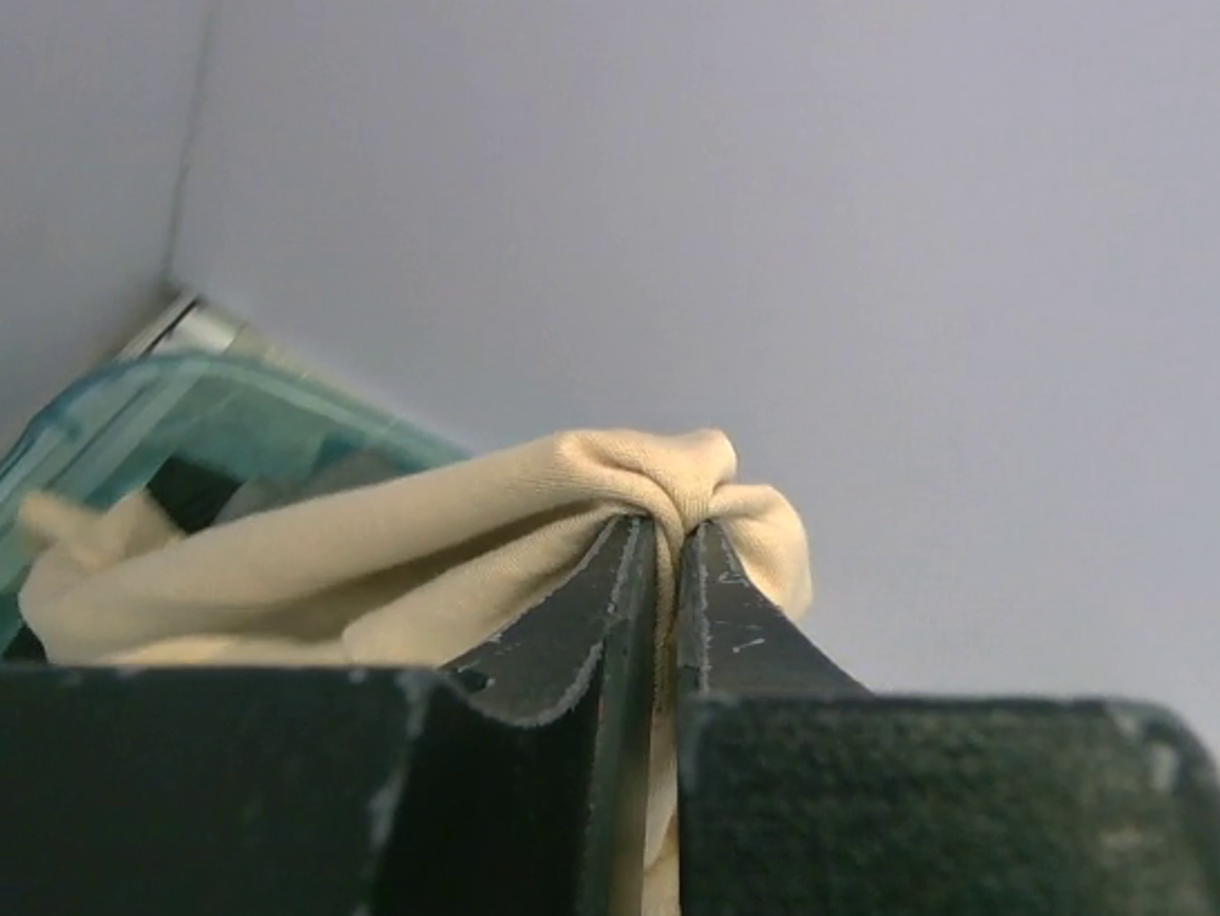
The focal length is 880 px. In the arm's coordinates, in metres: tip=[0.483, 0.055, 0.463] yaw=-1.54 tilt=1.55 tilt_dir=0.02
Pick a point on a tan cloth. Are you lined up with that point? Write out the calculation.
Tan cloth: pixel (398, 570)
Where the gripper would land if it went straight down: (677, 522)
Error right in the image ≈ -0.037 m
Error up in the image ≈ -0.006 m
Image right, in the arm's axes = (cos(yaw), sin(yaw)) = (cos(-1.54), sin(-1.54)) = (0.031, -1.000)
Image up, in the arm's axes = (-sin(yaw), cos(yaw)) = (1.000, 0.031)
Move = error right × image right + error up × image up = -0.037 × (0.031, -1.000) + (-0.006) × (1.000, 0.031) = (-0.007, 0.037) m
Goal = tip + move = (0.483, 0.055) + (-0.007, 0.037) = (0.476, 0.092) m
Length of the move = √((-0.007)² + 0.037²) = 0.038 m
Lined up (within 0.02 m)? 0.038 ≥ 0.02, so no
